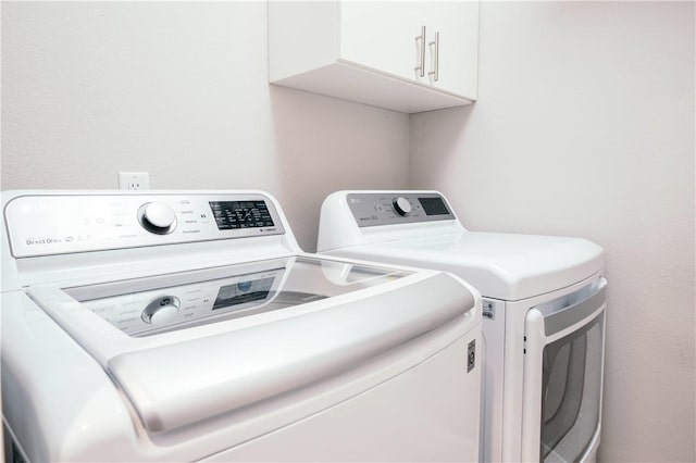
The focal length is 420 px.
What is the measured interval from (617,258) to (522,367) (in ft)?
2.35

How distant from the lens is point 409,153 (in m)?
1.96

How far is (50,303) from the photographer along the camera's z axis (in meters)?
0.62

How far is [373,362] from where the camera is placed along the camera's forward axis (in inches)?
22.2

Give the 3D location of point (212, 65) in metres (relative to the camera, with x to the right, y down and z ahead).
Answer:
(-0.40, -0.48, 1.24)

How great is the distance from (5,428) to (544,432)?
3.41 feet

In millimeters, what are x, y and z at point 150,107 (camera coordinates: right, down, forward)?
(-524, -330, 1124)

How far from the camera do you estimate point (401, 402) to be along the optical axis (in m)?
0.61

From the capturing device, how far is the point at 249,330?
486 mm

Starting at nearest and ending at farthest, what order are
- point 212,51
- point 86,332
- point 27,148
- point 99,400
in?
point 99,400
point 86,332
point 27,148
point 212,51

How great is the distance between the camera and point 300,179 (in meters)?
1.50

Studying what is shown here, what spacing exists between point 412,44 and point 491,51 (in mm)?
457

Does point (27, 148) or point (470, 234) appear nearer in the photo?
point (27, 148)

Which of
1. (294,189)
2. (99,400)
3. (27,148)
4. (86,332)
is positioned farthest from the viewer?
(294,189)

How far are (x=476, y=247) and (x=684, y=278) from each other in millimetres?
656

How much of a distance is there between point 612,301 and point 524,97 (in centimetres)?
78

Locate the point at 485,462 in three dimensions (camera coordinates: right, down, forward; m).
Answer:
(0.31, 0.52, 0.96)

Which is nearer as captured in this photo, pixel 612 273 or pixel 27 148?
pixel 27 148

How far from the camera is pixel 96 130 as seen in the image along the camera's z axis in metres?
1.04

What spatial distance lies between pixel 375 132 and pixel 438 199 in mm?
393

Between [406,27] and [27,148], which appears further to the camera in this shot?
[406,27]

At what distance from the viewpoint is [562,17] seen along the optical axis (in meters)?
1.46

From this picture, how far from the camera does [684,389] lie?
1.28 metres
